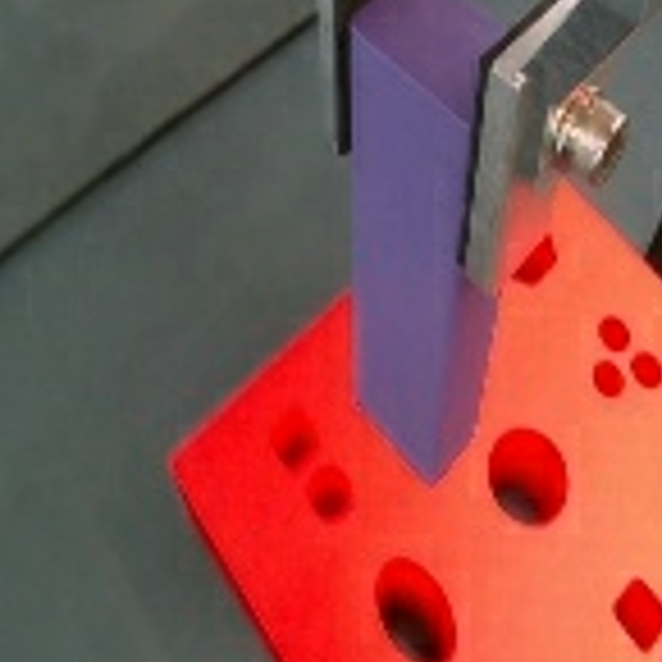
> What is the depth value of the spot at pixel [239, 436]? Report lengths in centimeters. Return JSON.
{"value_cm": 31.9}
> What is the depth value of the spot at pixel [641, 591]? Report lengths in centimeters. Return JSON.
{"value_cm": 29.1}
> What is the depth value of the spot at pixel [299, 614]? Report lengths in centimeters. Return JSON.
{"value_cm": 28.7}
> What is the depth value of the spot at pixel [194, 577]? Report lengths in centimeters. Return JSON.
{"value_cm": 34.4}
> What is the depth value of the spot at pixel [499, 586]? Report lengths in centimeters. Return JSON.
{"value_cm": 28.9}
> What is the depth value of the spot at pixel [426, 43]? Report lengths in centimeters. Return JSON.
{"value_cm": 13.5}
